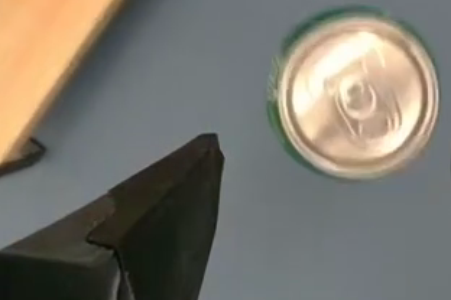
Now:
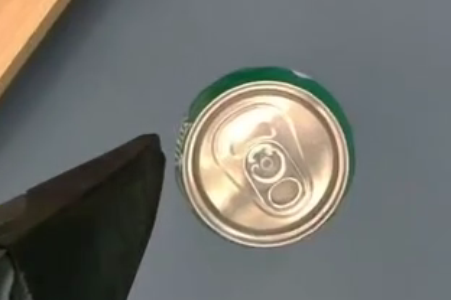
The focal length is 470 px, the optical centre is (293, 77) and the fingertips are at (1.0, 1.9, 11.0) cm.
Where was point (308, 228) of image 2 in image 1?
[397, 159]
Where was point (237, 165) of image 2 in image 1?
[330, 99]
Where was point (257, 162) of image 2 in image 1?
[349, 97]
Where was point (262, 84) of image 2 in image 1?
[354, 23]
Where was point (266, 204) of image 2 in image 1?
[357, 137]
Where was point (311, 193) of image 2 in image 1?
[400, 128]
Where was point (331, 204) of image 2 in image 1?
[421, 135]
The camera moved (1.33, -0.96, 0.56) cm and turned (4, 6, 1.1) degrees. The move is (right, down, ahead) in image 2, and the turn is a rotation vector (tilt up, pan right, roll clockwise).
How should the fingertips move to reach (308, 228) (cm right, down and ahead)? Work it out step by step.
In image 1: (397, 159)
Lens distortion: small
With the camera's turn undone = (397, 159) rotated by (-4, -6, -1.1) degrees = (349, 190)
Parallax in x = 349 - 308 = 41 px
Pixels from centre = 349 - 293 = 56 px
Depth = (focal length · move right - pixels from centre · move ahead) / parallax = (470 · 1.33 - 56 · 0.56) / 41 = (625.1 - 31.36) / 41 = 593.74 / 41 = 14.5 cm
Right of the camera = (x - centre x) · depth / focal length = (308 - 293) · 14.5 / 470 = 0.5 cm
Down from the camera = (y - centre y) · depth / focal length = (228 - 77) · 14.5 / 470 = 4.7 cm
From the fingertips = (right, down, depth) - fingertips = (0.5, 4.7, 14.5) - (1.0, 1.9, 11.0) = (-0.5, 2.8, 3.5) cm
Between the fingers? no
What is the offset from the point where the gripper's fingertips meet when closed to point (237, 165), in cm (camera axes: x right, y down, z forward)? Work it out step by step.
In image 1: (330, 99)
Lens distortion: small
With the camera's turn undone = (330, 99) rotated by (-4, -6, -1.1) degrees = (281, 132)
Parallax in x = 281 - 237 = 44 px
Pixels from centre = 281 - 293 = -12 px
Depth = (focal length · move right - pixels from centre · move ahead) / parallax = (470 · 1.33 - (-12) · 0.56) / 44 = (625.1 - (-6.72)) / 44 = 631.82 / 44 = 14.4 cm
Right of the camera = (x - centre x) · depth / focal length = (237 - 293) · 14.4 / 470 = -1.7 cm
Down from the camera = (y - centre y) · depth / focal length = (165 - 77) · 14.4 / 470 = 2.7 cm
From the fingertips = (right, down, depth) - fingertips = (-1.7, 2.7, 14.4) - (1.0, 1.9, 11.0) = (-2.7, 0.8, 3.4) cm
Between the fingers? no
